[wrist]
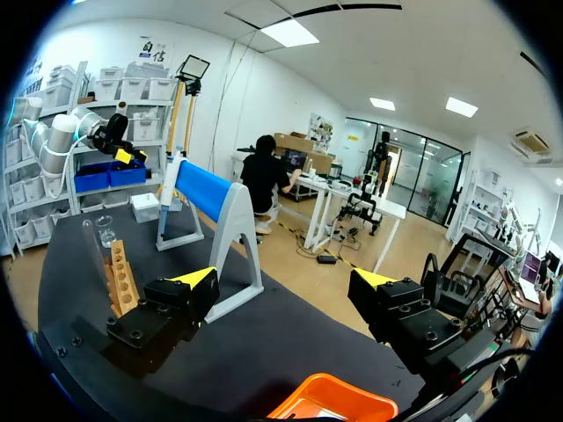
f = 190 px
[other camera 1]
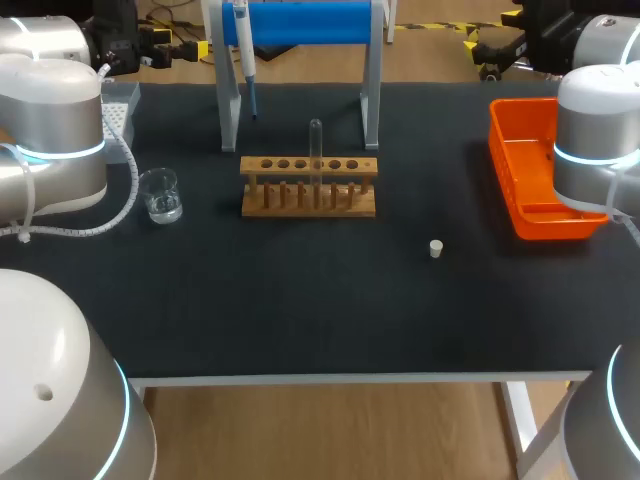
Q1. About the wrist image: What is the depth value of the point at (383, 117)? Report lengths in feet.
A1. That's 15.0 feet.

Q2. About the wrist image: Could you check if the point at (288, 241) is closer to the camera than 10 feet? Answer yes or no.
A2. Yes.

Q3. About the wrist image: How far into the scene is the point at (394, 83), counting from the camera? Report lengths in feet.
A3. 7.7 feet.

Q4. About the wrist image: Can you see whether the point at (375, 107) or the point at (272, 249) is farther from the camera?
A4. My answer is the point at (375, 107).

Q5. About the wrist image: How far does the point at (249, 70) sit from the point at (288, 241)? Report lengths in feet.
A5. 8.9 feet

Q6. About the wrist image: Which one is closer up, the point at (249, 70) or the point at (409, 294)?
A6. That would be the point at (409, 294).

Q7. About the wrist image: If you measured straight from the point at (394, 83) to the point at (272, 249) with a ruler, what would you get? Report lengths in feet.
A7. 11.0 feet or so.

